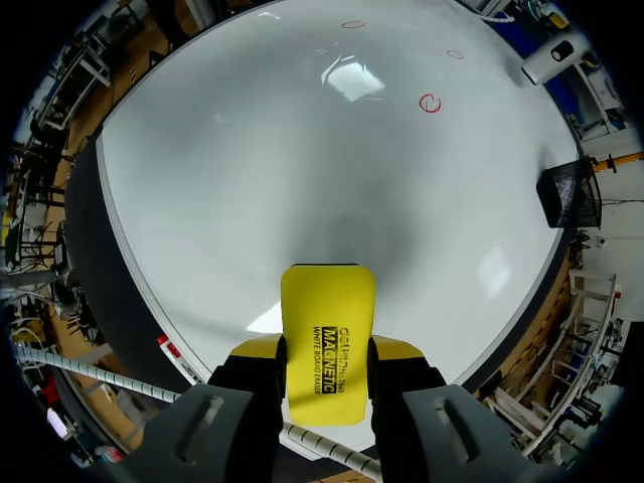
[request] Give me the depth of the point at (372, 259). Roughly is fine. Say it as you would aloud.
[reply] Sixteen centimetres.
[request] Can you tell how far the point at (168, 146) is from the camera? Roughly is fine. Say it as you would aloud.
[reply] Fifteen centimetres.
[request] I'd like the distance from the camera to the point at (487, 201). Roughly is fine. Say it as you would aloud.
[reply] Seventeen centimetres.
